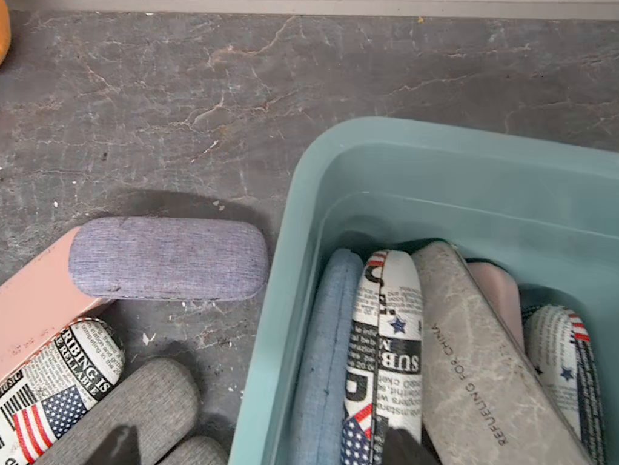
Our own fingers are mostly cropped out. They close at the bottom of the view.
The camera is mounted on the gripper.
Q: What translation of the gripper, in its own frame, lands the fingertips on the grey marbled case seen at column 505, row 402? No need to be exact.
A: Right 130 mm; down 97 mm; forward 94 mm.
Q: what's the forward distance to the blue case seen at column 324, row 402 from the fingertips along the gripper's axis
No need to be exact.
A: 97 mm.
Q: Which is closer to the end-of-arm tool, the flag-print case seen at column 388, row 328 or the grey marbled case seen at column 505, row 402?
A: The flag-print case.
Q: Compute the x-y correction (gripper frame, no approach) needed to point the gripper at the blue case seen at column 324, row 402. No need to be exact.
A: Right 32 mm; down 102 mm.
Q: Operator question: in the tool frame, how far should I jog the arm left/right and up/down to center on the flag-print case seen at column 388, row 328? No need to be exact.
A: Right 60 mm; down 51 mm.
